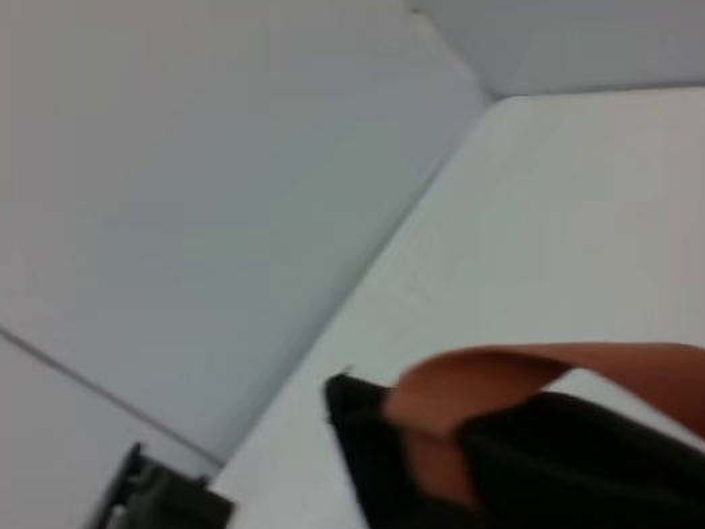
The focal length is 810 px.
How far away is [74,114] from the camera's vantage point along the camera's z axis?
62.4 centimetres

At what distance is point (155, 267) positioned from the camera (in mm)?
673

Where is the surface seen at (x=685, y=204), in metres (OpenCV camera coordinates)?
(0.202, -0.036, 0.496)

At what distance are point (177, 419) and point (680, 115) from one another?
464 mm

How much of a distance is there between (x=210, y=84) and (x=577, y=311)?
0.346 meters

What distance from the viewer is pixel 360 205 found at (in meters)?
0.745

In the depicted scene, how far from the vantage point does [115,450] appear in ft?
2.242

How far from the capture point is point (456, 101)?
768 millimetres

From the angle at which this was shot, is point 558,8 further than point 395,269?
No

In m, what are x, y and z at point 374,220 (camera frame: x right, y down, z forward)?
(0.020, -0.041, 0.753)

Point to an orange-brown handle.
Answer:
[498,381]

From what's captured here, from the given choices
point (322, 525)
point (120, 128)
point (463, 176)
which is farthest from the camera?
point (463, 176)

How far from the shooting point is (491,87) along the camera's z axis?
76.2 cm

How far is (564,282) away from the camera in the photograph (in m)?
0.535

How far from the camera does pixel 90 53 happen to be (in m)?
0.621

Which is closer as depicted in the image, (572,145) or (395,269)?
(572,145)

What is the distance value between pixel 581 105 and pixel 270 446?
1.233 feet

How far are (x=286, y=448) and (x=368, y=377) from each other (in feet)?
0.300
